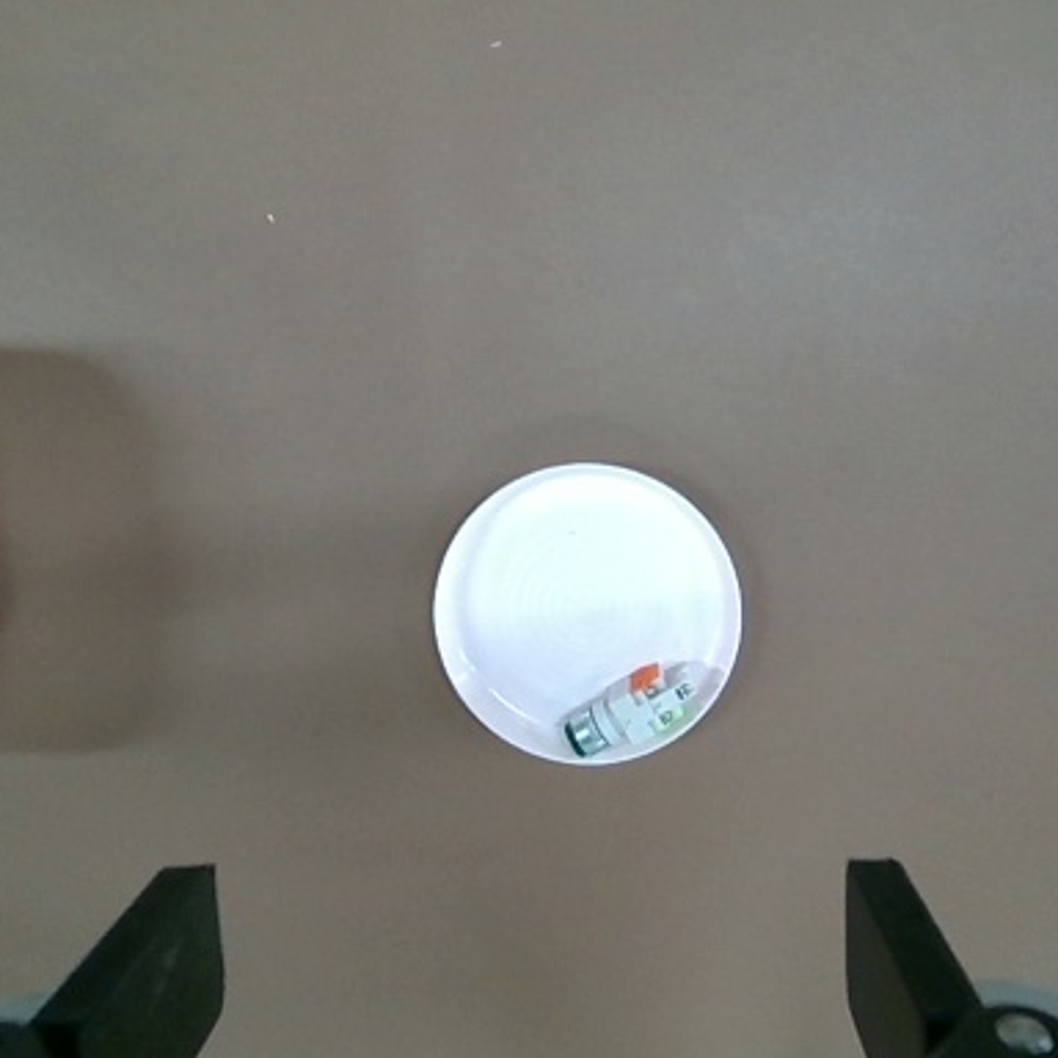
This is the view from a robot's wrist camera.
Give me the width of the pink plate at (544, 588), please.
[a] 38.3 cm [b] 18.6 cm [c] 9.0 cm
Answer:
b
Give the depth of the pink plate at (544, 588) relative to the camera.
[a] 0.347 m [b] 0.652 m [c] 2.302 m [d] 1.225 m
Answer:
b
